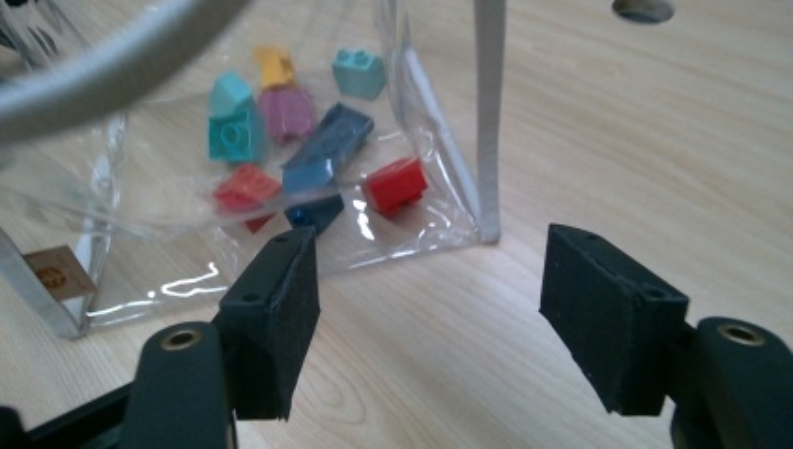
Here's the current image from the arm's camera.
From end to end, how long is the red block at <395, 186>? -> 3.3 centimetres
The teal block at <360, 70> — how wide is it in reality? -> 3.8 centimetres
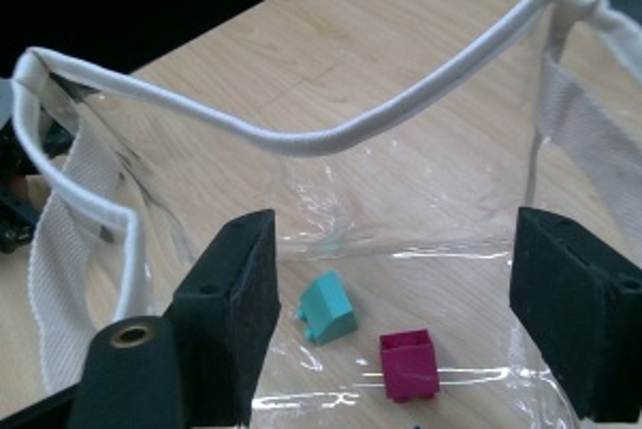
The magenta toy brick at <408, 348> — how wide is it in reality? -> 3.1 centimetres
